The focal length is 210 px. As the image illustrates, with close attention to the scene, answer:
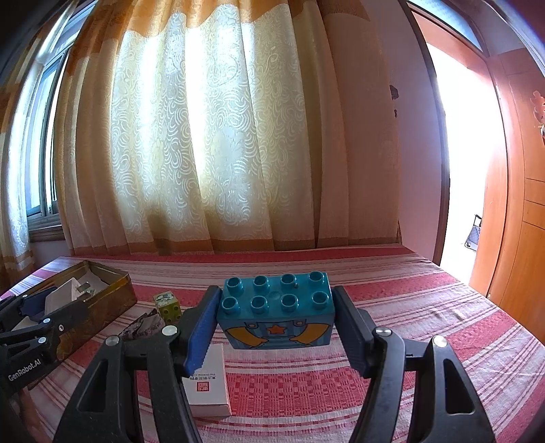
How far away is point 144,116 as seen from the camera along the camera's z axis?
0.410m

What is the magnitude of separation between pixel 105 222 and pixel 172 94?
386 mm

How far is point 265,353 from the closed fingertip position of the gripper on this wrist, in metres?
0.124

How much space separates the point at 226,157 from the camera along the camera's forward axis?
1.429 ft

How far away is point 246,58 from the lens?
39.5 centimetres

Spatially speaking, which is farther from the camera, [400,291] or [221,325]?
[400,291]

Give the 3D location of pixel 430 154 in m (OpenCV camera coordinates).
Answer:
(0.520, -0.268, 0.520)

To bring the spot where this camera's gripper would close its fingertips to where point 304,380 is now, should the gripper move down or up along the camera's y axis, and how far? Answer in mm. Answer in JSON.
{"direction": "down", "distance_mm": 106}

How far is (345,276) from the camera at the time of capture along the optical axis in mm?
376

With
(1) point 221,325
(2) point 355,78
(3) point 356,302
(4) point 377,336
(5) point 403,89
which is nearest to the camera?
(4) point 377,336

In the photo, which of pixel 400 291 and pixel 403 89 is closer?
pixel 400 291

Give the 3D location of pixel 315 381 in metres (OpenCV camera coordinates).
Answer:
(0.039, 0.143, 0.164)

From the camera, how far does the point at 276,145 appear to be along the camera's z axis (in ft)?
1.489

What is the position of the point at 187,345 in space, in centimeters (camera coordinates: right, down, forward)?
(-3.2, 4.1, 6.5)

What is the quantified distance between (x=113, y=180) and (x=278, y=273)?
47.8cm

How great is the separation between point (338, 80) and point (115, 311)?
64.1cm

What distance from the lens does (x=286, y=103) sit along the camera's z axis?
407 mm

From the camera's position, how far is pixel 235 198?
466 mm

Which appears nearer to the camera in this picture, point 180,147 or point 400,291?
point 400,291

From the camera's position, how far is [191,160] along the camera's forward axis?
16.90 inches

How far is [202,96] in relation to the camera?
1.311ft

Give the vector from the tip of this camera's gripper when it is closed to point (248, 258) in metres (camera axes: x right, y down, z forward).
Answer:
(-0.061, 0.019, 0.346)

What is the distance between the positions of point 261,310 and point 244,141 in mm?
406

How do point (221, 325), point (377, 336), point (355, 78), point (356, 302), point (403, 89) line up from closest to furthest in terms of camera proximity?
point (377, 336)
point (221, 325)
point (356, 302)
point (355, 78)
point (403, 89)

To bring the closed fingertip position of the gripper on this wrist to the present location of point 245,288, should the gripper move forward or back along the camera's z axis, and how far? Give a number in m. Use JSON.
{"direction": "back", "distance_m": 0.018}

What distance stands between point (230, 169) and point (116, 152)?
1.014ft

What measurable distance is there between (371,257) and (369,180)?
18.8 centimetres
